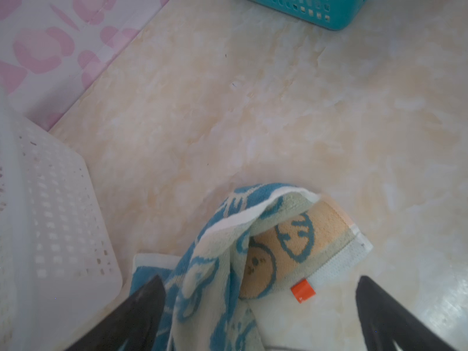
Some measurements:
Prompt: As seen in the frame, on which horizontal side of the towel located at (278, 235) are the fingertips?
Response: Left.

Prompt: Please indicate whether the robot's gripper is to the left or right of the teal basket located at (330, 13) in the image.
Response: Left.

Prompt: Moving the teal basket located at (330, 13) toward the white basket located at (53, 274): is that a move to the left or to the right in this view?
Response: Left.

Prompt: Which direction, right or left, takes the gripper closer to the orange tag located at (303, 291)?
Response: Right.

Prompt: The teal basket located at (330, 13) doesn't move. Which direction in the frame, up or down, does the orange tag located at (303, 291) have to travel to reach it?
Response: Up.

